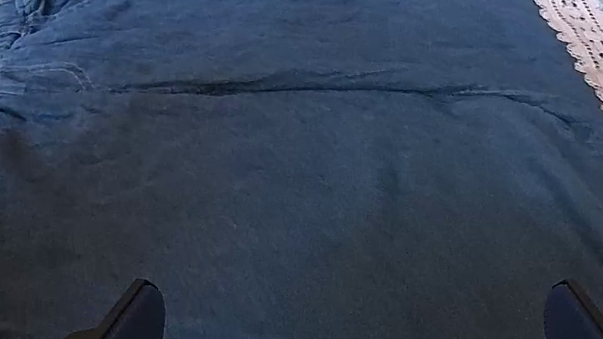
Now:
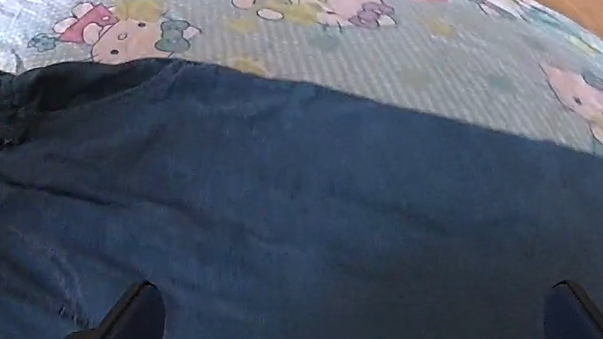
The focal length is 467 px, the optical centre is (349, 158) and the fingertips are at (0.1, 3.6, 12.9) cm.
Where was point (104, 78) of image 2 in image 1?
out of view
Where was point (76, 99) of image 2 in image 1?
[66, 4]
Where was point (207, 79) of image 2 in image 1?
out of view
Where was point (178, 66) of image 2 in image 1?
out of view
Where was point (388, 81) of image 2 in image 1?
out of view
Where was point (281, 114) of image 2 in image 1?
out of view
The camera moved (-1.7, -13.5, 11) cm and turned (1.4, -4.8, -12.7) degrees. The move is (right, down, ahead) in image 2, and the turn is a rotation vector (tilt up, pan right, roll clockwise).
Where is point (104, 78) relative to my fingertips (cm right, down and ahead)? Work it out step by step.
In image 1: out of view, so can't triangulate
Depth by eye ≈ 24.0 cm
Right of the camera ≈ -14.1 cm
Down from the camera ≈ -4.6 cm
From the fingertips = (right, down, depth) − fingertips = (-14.1, -4.6, 24.0) − (0.1, 3.6, 12.9) = (-14.2, -8.2, 11.1) cm
Would closing now pinch that exact spot? no
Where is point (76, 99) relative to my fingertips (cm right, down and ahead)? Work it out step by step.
In image 1: (66, 4)
Lens distortion: too large to triangulate
Depth by eye ≈ 23.5 cm
Right of the camera ≈ -15.8 cm
Down from the camera ≈ -3.4 cm
From the fingertips = (right, down, depth) − fingertips = (-15.8, -3.4, 23.5) − (0.1, 3.6, 12.9) = (-15.9, -7.0, 10.6) cm
Would closing now pinch that exact spot? no
